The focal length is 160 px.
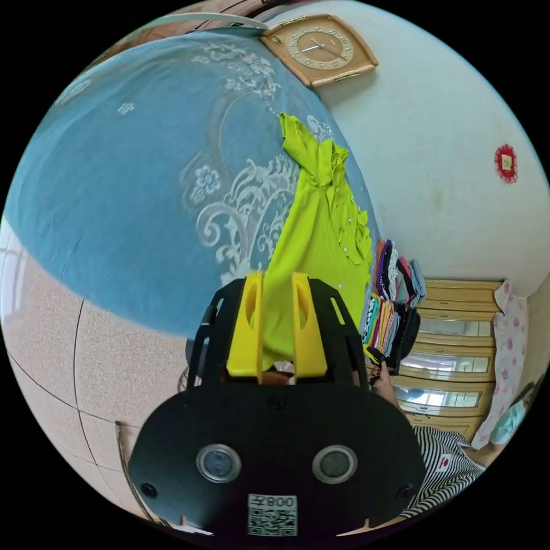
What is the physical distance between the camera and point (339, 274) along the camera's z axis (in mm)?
565

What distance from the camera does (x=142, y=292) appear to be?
5.87 inches

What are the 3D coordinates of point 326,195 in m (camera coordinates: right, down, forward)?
(0.153, -0.269, 0.459)

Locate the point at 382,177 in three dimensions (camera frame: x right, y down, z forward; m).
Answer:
(0.714, -0.698, 0.830)

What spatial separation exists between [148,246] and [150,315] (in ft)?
0.274

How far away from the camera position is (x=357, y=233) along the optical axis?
712 mm

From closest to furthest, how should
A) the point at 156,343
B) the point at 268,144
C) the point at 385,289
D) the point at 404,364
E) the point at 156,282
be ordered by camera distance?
the point at 156,282 < the point at 268,144 < the point at 156,343 < the point at 385,289 < the point at 404,364

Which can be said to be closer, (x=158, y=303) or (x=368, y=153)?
(x=158, y=303)

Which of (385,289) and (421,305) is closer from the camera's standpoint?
(385,289)

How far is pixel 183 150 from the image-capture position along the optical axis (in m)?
0.162

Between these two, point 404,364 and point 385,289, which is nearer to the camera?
point 385,289

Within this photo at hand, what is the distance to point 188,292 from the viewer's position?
7.63 inches

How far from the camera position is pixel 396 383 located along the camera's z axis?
1.369 meters

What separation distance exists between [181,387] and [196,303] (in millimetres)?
875

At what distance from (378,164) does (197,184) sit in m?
1.129

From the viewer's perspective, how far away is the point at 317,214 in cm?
42.9

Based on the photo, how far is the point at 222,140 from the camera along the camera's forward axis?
207 millimetres

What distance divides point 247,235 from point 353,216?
0.611 m

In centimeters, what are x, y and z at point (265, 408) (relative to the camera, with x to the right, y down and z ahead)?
(-0.4, 4.4, 4.5)

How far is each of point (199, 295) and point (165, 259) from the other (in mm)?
67

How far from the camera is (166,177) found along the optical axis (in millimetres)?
154

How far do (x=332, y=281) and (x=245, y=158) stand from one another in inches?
17.08

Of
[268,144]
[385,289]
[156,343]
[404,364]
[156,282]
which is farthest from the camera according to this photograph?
[404,364]
